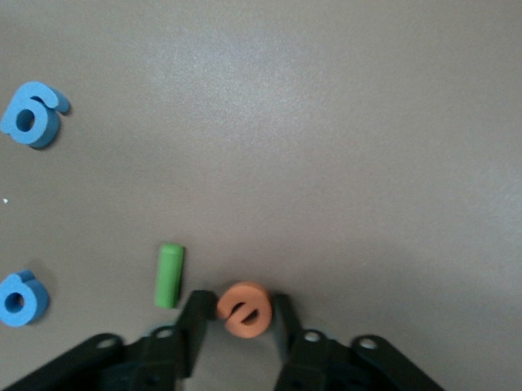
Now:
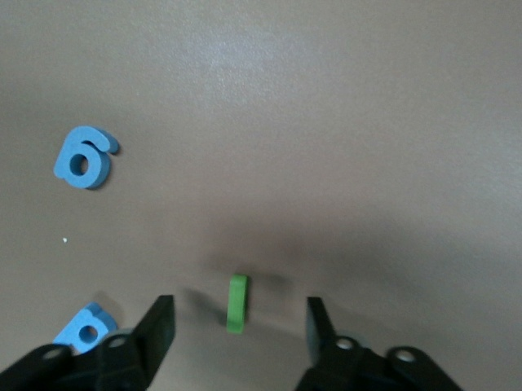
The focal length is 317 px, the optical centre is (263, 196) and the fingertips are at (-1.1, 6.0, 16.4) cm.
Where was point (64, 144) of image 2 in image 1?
[13, 98]
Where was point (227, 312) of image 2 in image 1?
[155, 283]
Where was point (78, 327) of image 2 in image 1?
[5, 293]
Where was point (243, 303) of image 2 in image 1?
[176, 276]
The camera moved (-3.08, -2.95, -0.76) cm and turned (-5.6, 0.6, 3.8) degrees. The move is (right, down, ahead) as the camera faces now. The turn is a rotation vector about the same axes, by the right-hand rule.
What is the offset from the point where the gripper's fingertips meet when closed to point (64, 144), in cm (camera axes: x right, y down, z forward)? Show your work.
Same point in image 1: (13, 98)
Lens distortion: small
With the camera's turn undone = (13, 98) rotated by (5.6, -0.6, -3.8) degrees = (-8, 80)
Disparity in x = -8 - 64 = -72 px
Pixels from centre = -8 - 263 = -271 px
Depth = (focal length * move right - pixels from centre * move ahead) / disparity = (317 * (-3.08) - (-271) * (-0.76)) / (-72) = (-976.36 - 205.96) / (-72) = -1182.32 / (-72) = 16.4 cm
Right of the camera = (x - centre x) * depth / focal length = (64 - 263) * 16.4 / 317 = -10.3 cm
Down from the camera = (y - centre y) * depth / focal length = (144 - 196) * 16.4 / 317 = -2.7 cm
From the fingertips = (right, down, depth) - fingertips = (-10.3, -2.7, 16.4) - (-1.1, 6.0, 16.4) = (-9.2, -8.7, 0.0) cm
Would the fingertips close on that exact spot? no
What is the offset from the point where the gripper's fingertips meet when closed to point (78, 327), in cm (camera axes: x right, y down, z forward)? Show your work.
Same point in image 1: (5, 293)
Lens distortion: small
With the camera's turn undone = (5, 293) rotated by (5.6, -0.6, -3.8) degrees = (12, 277)
Disparity in x = 12 - 78 = -66 px
Pixels from centre = 12 - 263 = -251 px
Depth = (focal length * move right - pixels from centre * move ahead) / disparity = (317 * (-3.08) - (-251) * (-0.76)) / (-66) = (-976.36 - 190.76) / (-66) = -1167.12 / (-66) = 17.7 cm
Right of the camera = (x - centre x) * depth / focal length = (78 - 263) * 17.7 / 317 = -10.3 cm
Down from the camera = (y - centre y) * depth / focal length = (327 - 196) * 17.7 / 317 = 7.3 cm
From the fingertips = (right, down, depth) - fingertips = (-10.3, 7.3, 17.7) - (-1.1, 6.0, 16.4) = (-9.2, 1.3, 1.3) cm
Would the fingertips close on that exact spot? no
